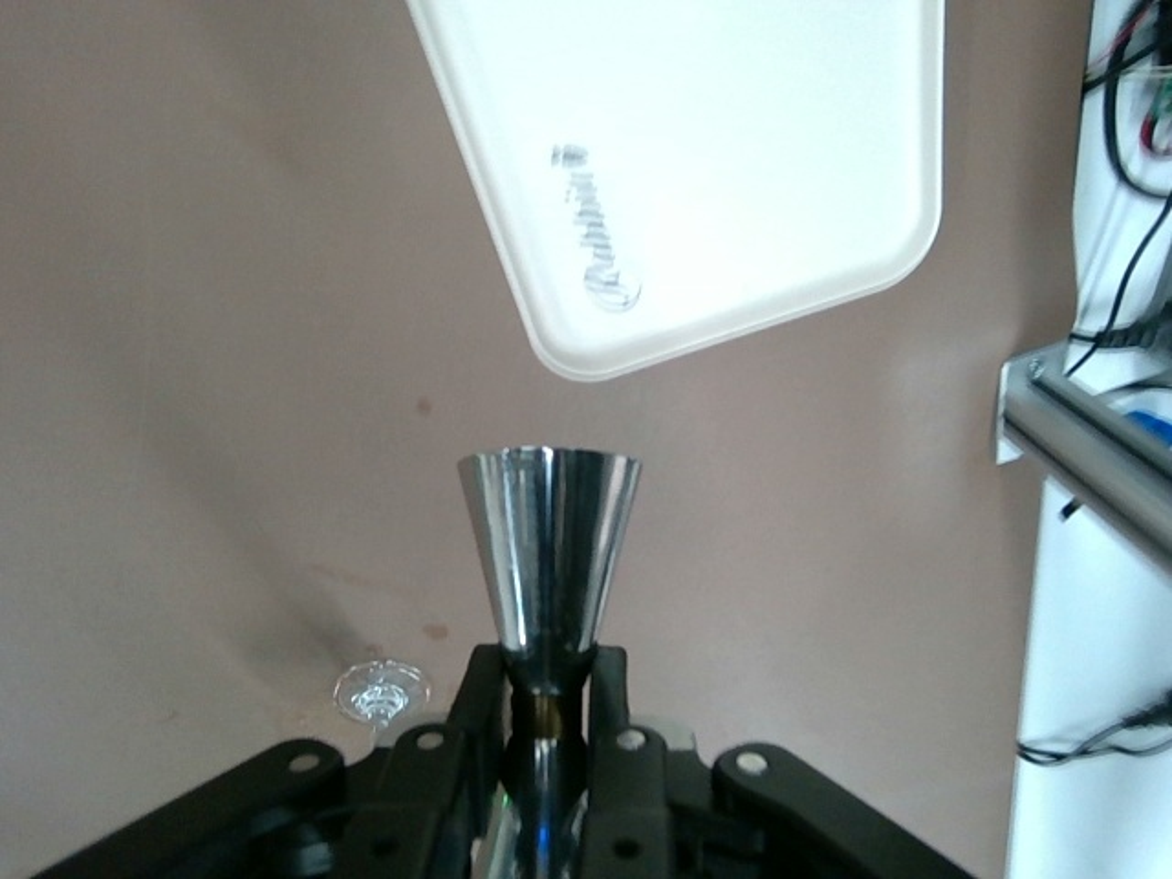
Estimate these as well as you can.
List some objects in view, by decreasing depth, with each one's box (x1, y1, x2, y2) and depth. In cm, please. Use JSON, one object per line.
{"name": "black cable", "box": [1016, 690, 1172, 767], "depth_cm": 70.0}
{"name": "clear glass", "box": [333, 659, 430, 731], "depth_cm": 50.6}
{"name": "metal bar", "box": [1002, 344, 1172, 571], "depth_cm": 37.5}
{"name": "black cable", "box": [1102, 0, 1172, 200], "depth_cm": 34.6}
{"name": "white plastic tray", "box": [408, 0, 943, 381], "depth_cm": 34.2}

